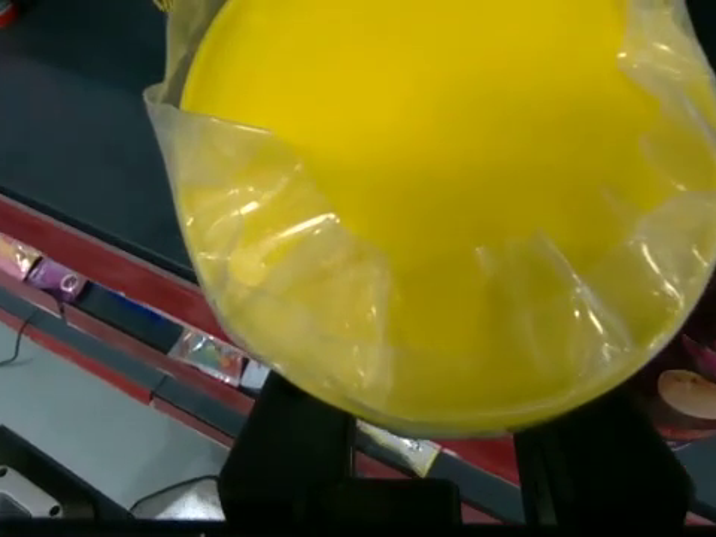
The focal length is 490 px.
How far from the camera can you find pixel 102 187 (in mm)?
422

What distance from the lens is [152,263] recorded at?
37.5 centimetres

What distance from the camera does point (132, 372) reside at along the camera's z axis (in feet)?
3.99

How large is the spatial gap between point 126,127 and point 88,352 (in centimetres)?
97.7

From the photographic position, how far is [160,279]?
369mm

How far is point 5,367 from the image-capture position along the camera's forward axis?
1.35 metres

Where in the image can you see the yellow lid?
(448, 194)

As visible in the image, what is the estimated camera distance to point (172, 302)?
0.37 metres

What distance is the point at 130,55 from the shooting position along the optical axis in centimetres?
51.4

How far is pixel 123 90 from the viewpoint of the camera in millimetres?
486

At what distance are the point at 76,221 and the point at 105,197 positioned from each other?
28 mm

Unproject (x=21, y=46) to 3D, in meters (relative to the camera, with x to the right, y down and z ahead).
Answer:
(-0.355, -0.235, 0.543)

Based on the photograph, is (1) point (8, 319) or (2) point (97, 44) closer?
(2) point (97, 44)

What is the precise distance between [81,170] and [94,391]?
1022 mm

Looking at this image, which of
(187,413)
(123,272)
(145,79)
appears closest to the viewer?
(123,272)

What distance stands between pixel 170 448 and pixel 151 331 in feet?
1.64

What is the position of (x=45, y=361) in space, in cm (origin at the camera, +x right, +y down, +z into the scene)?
(-81.7, 24.5, 133.8)
